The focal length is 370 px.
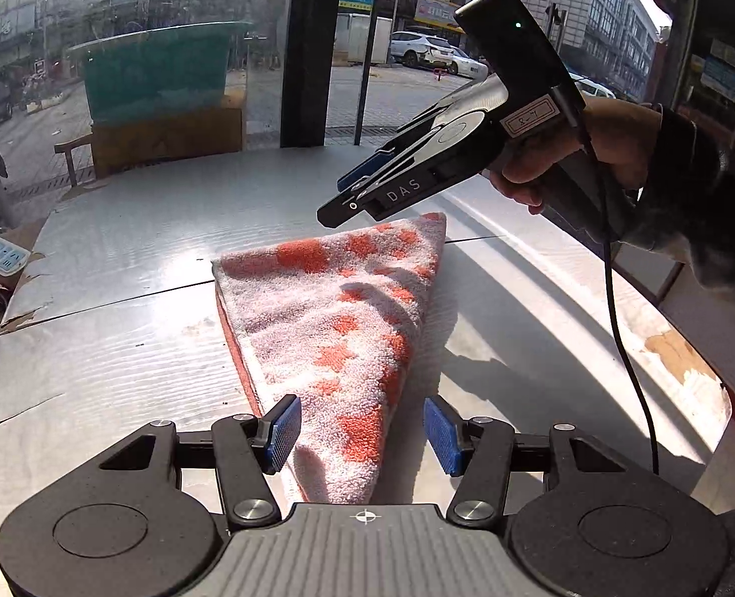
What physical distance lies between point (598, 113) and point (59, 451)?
364 millimetres

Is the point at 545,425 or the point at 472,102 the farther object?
the point at 545,425

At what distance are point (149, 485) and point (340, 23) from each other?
654mm

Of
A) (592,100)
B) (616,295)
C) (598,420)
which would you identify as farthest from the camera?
(616,295)

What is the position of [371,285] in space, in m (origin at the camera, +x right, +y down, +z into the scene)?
(0.003, -0.009, 0.270)

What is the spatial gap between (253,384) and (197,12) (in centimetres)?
55.4

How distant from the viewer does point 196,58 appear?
0.464m

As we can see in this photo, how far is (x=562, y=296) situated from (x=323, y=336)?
0.250 meters

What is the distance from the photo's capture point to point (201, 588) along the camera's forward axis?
0.036 m

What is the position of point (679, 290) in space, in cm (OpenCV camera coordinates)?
(147.0, -5.5, 131.7)

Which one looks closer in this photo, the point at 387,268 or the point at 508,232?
the point at 387,268

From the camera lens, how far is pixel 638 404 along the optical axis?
243 millimetres

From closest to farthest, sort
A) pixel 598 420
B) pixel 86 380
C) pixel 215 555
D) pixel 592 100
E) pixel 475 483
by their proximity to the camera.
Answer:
pixel 215 555 < pixel 475 483 < pixel 592 100 < pixel 86 380 < pixel 598 420

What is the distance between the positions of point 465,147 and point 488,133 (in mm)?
15

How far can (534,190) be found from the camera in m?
0.210

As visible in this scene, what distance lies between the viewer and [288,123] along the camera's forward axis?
57.8cm

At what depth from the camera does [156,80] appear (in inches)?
18.05

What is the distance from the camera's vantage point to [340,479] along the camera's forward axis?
15.2cm

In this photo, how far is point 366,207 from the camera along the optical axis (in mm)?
213

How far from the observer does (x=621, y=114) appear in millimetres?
153

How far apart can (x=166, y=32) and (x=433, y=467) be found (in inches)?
25.19

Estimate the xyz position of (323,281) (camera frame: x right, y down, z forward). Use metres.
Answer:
(-0.032, -0.012, 0.277)

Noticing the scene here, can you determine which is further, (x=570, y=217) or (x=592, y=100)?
(x=570, y=217)
